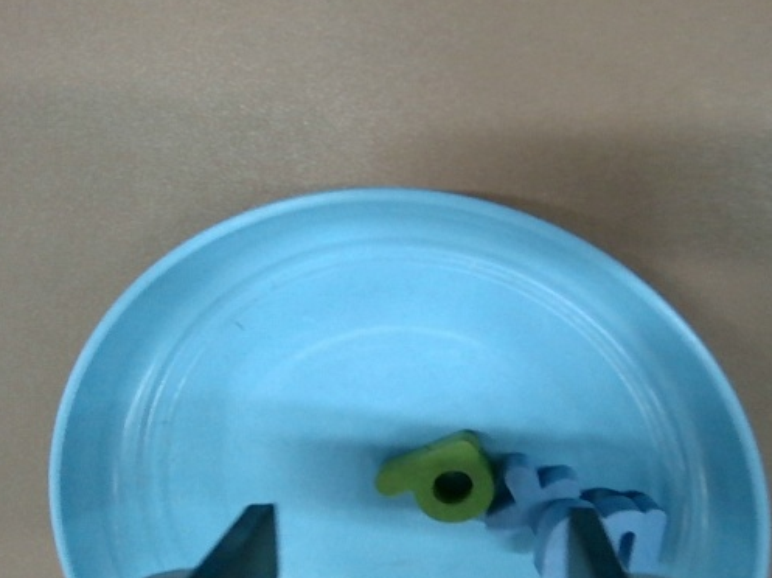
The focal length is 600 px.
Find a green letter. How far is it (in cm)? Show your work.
Pixel: (441, 482)
Edge pixels: (422, 450), (452, 521)
Size in the image = sqrt((452 - 422)^2 + (521 - 450)^2) = 77 px
Physical size ≈ 2.3 cm
Distance from the camera = focal length * physical size / size in the image = 600 * 2.3 / 77 = 17.9 cm
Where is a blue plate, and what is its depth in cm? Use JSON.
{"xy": [344, 300], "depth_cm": 17.1}
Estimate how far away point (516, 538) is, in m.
0.188
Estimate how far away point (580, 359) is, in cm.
16.8
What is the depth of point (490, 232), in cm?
14.9
